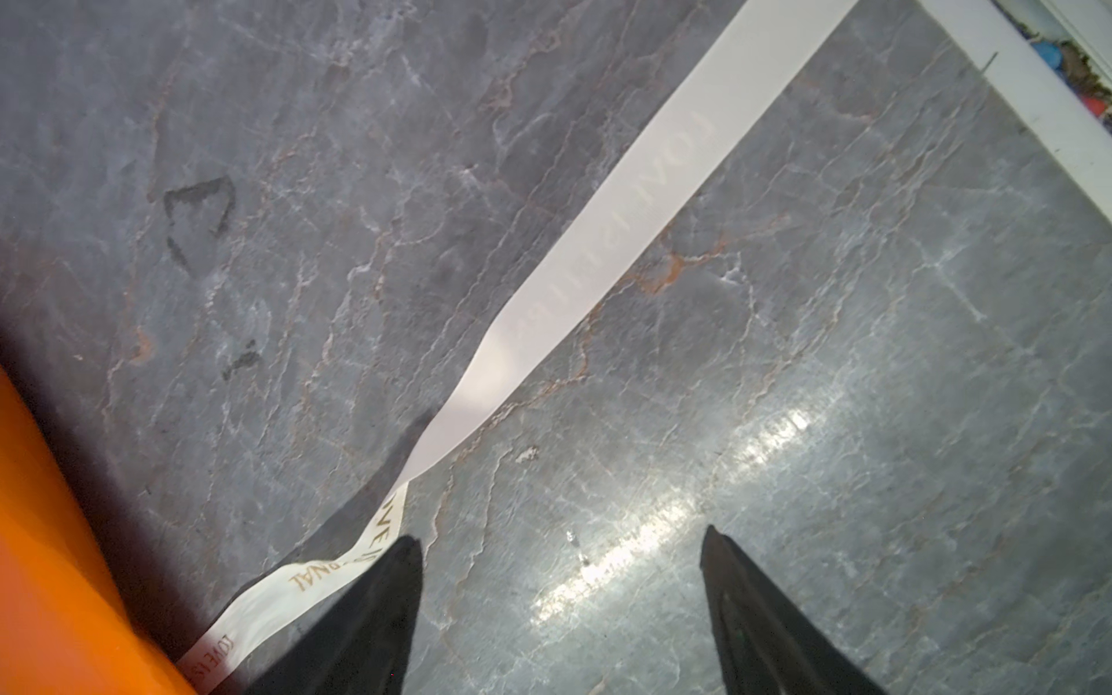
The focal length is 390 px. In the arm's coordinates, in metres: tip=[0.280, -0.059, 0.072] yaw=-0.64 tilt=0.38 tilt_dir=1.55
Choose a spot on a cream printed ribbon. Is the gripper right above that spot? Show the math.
Cream printed ribbon: pixel (712, 109)
Where the gripper would land: (593, 445)
Error right in the image ≈ 0.038 m
Error up in the image ≈ 0.112 m
Image right, in the arm's axes = (cos(yaw), sin(yaw)) = (cos(-0.64), sin(-0.64)) = (0.802, -0.597)
Image up, in the arm's axes = (-sin(yaw), cos(yaw)) = (0.597, 0.802)
Move = error right × image right + error up × image up = 0.038 × (0.802, -0.597) + 0.112 × (0.597, 0.802) = (0.097, 0.067) m
New position = tip + move = (0.280, -0.059) + (0.097, 0.067) = (0.377, 0.008) m
Distance to move = √(0.097² + 0.067²) = 0.118 m
Lined up (within 0.02 m)? 0.118 ≥ 0.02, so no
